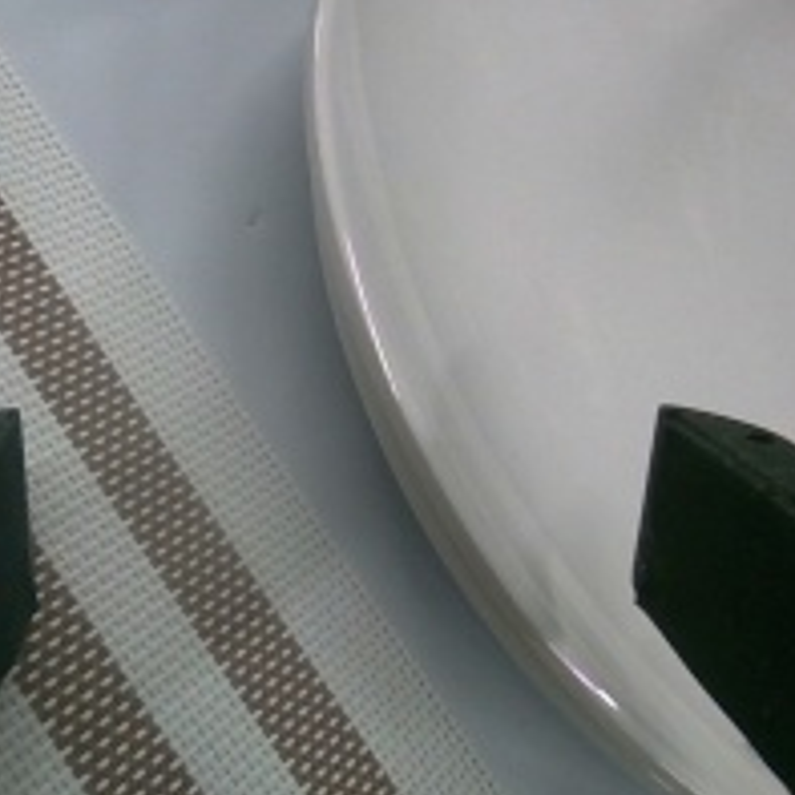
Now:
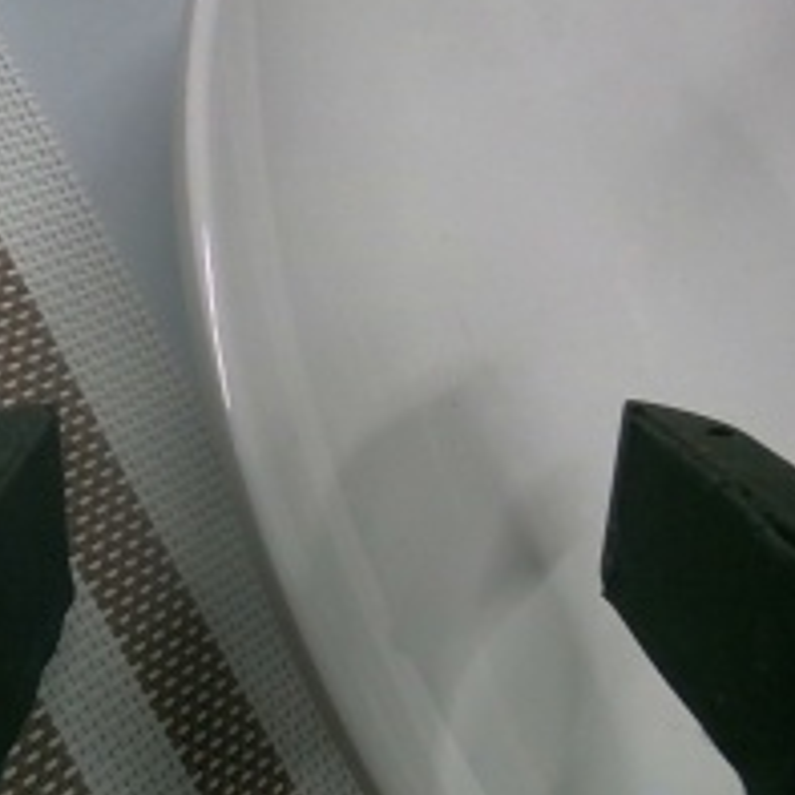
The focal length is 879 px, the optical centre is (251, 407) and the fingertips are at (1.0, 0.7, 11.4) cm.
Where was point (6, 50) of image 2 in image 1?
[3, 52]
